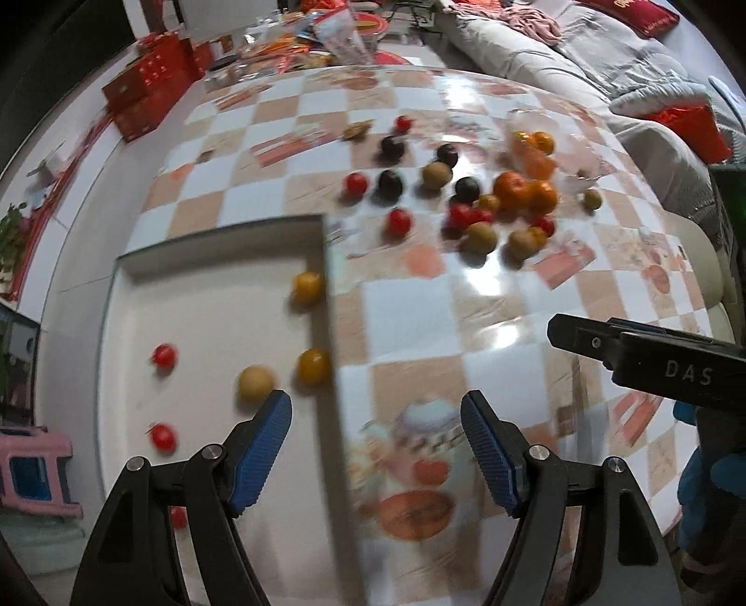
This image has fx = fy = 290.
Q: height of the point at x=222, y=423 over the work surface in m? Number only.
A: 0.00
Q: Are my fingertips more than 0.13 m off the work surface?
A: no
